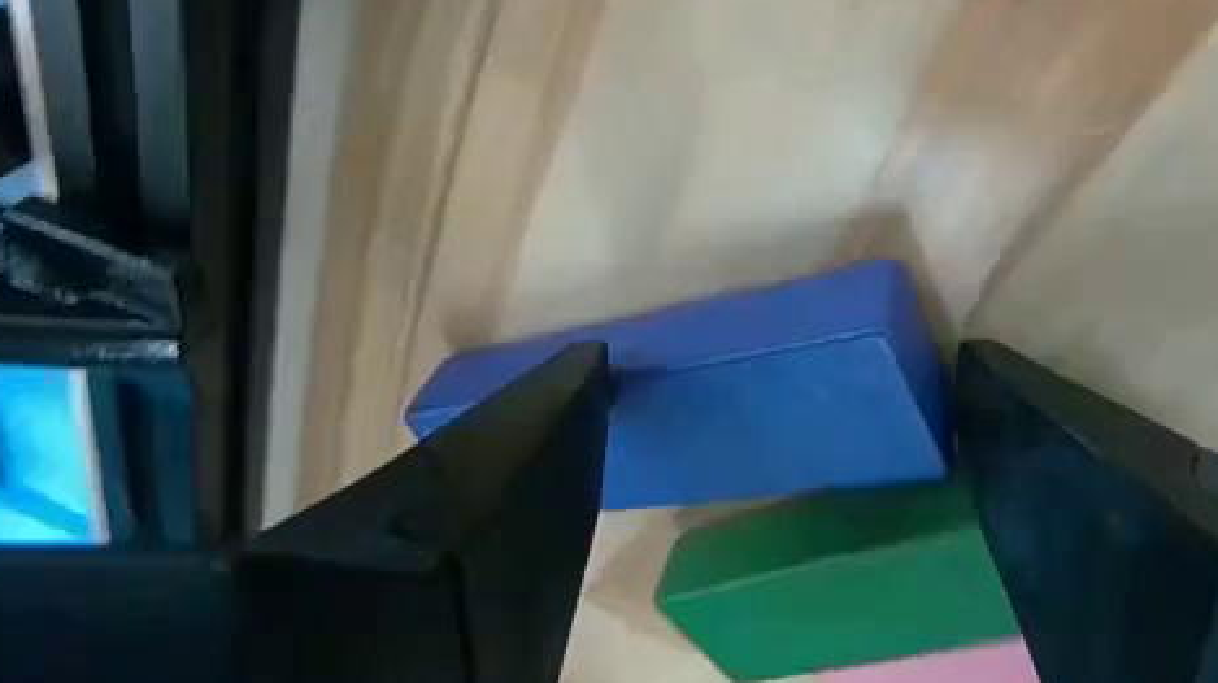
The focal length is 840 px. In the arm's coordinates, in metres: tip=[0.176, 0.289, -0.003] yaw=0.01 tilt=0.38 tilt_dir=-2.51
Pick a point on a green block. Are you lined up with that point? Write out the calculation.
Green block: at (840, 580)
Going straight down, the gripper lands at: (792, 383)
Gap right in the image: about 0.010 m
Gap up in the image: about -0.024 m
Image right, in the arm's axes = (cos(yaw), sin(yaw)) = (cos(0.01), sin(0.01)) = (1.000, 0.010)
Image up, in the arm's axes = (-sin(yaw), cos(yaw)) = (-0.010, 1.000)
Move = gap right * image right + gap up * image up = 0.010 * (1.000, 0.010) + (-0.024) * (-0.010, 1.000) = (0.010, -0.024) m
Target = tip + move = (0.176, 0.289) + (0.010, -0.024) = (0.186, 0.265) m
Length of the move = sqrt(0.010^2 + (-0.024)^2) = 0.026 m
Lined up (within 0.02 m)? 0.026 >= 0.02, so no
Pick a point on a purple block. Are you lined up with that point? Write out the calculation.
Purple block: at (710, 398)
Going straight down, the gripper lands at: (792, 383)
Gap right in the image: about -0.009 m
Gap up in the image: about 0.001 m
Image right, in the arm's axes = (cos(yaw), sin(yaw)) = (cos(0.01), sin(0.01)) = (1.000, 0.010)
Image up, in the arm's axes = (-sin(yaw), cos(yaw)) = (-0.010, 1.000)
Move = gap right * image right + gap up * image up = -0.009 * (1.000, 0.010) + 0.001 * (-0.010, 1.000) = (-0.009, 0.001) m
Target = tip + move = (0.176, 0.289) + (-0.009, 0.001) = (0.167, 0.290) m
Length of the move = sqrt((-0.009)^2 + 0.001^2) = 0.009 m
Lined up (within 0.02 m)? 0.009 < 0.02, so yes
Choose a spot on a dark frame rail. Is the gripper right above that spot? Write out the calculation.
Dark frame rail: at (219, 151)
Going straight down, the gripper lands at: (792, 383)
Gap right in the image: about -0.085 m
Gap up in the image: about 0.022 m
Image right, in the arm's axes = (cos(yaw), sin(yaw)) = (cos(0.01), sin(0.01)) = (1.000, 0.010)
Image up, in the arm's axes = (-sin(yaw), cos(yaw)) = (-0.010, 1.000)
Move = gap right * image right + gap up * image up = -0.085 * (1.000, 0.010) + 0.022 * (-0.010, 1.000) = (-0.085, 0.021) m
Target = tip + move = (0.176, 0.289) + (-0.085, 0.021) = (0.091, 0.310) m
Length of the move = sqrt((-0.085)^2 + 0.021^2) = 0.088 m
Lined up (within 0.02 m)? 0.088 >= 0.02, so no
